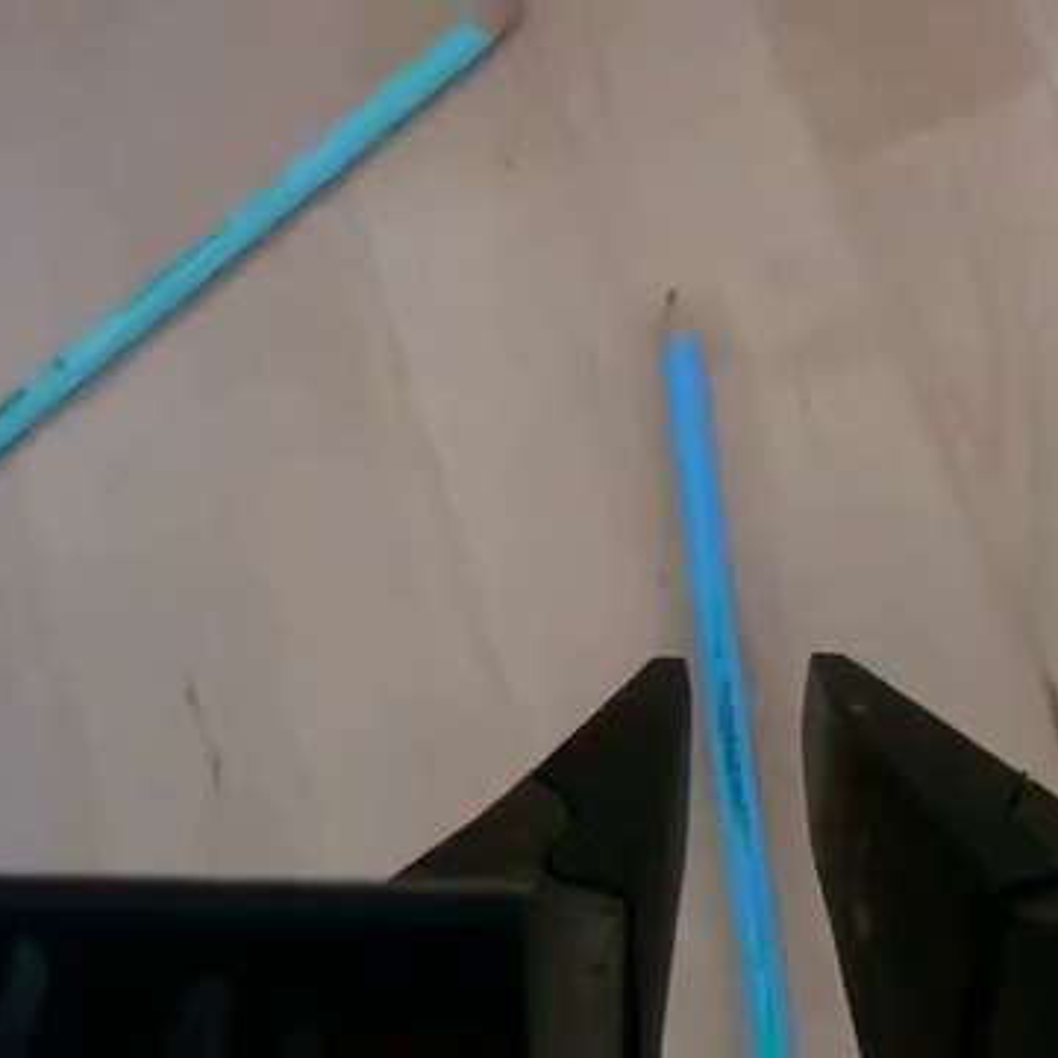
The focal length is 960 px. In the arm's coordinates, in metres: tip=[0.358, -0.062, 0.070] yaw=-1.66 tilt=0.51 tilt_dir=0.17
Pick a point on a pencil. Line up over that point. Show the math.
Pencil: at (703, 559)
Where the gripper would land: (765, 691)
Error right in the picture ≈ -0.011 m
Error up in the picture ≈ 0.025 m
Picture right, in the arm's axes = (cos(yaw), sin(yaw)) = (cos(-1.66), sin(-1.66)) = (-0.089, -0.996)
Picture up, in the arm's axes = (-sin(yaw), cos(yaw)) = (0.996, -0.089)
Move = error right * picture right + error up * picture up = -0.011 * (-0.089, -0.996) + 0.025 * (0.996, -0.089) = (0.026, 0.009) m
Target = tip + move = (0.358, -0.062) + (0.026, 0.009) = (0.384, -0.053) m
Distance to move = sqrt(0.026^2 + 0.009^2) = 0.028 m
Already lined up (within 0.02 m)? 0.028 >= 0.02, so no
